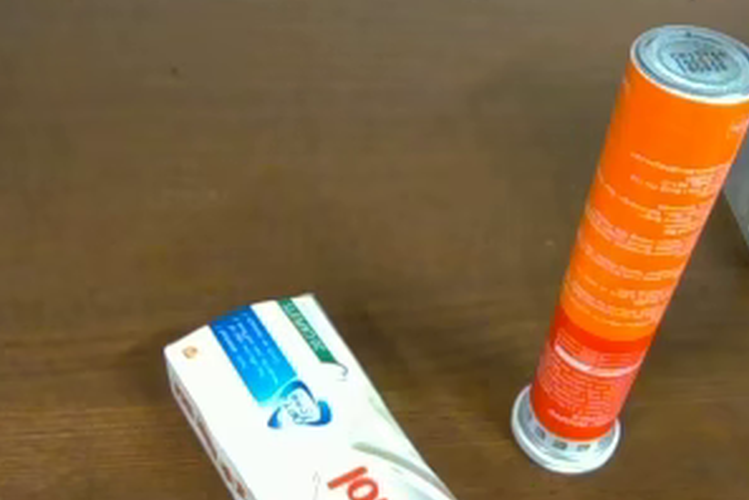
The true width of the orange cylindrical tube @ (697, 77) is 2.6 cm.
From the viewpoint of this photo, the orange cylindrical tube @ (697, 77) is 16.0 cm away.
